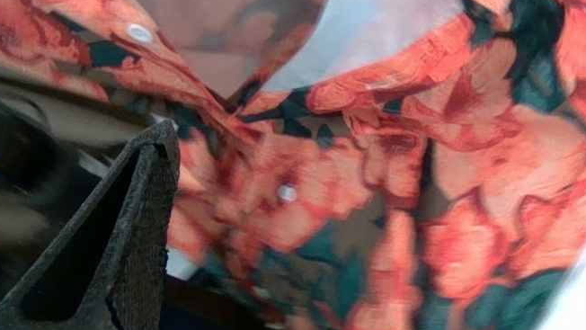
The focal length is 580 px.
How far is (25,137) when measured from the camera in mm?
653

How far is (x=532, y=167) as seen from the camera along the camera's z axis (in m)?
0.35

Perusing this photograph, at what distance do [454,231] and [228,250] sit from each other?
0.26 metres

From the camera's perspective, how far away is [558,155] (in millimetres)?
342

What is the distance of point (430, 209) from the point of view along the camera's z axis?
1.325 ft

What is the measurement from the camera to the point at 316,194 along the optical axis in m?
0.49

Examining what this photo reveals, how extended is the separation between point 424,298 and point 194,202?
301mm

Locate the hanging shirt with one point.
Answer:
(416, 105)

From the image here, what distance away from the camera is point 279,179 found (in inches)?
20.07

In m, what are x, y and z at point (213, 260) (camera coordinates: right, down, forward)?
(-0.078, 0.096, 0.602)

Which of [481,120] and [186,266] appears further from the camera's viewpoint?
[186,266]

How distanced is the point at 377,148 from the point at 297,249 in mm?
116

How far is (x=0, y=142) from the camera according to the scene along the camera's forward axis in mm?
630

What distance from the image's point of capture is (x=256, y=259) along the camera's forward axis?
0.53 meters

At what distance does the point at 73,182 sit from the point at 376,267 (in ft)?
1.36

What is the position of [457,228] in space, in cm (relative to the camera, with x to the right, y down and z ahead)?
(11.3, 4.3, 38.6)
